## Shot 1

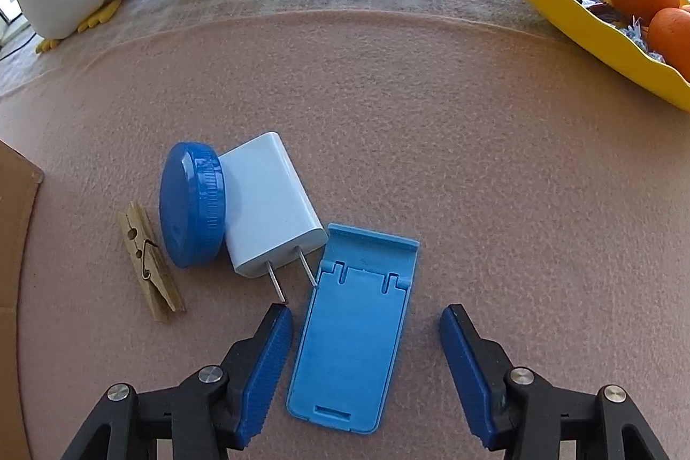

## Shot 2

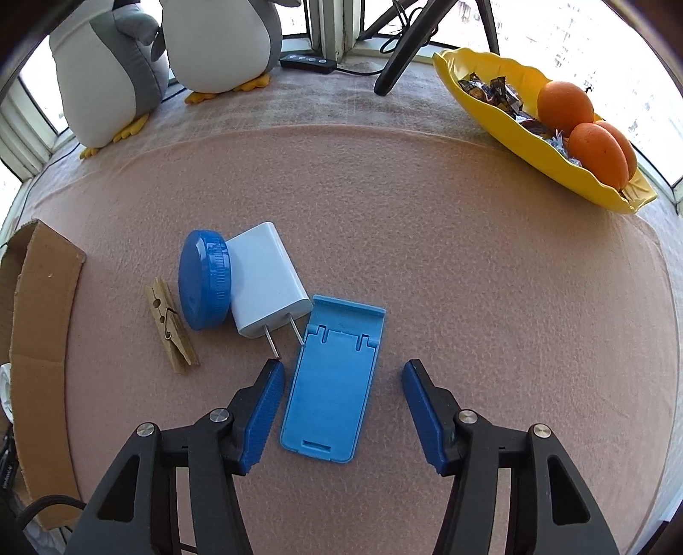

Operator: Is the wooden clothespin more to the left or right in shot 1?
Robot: left
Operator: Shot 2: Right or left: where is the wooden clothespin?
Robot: left
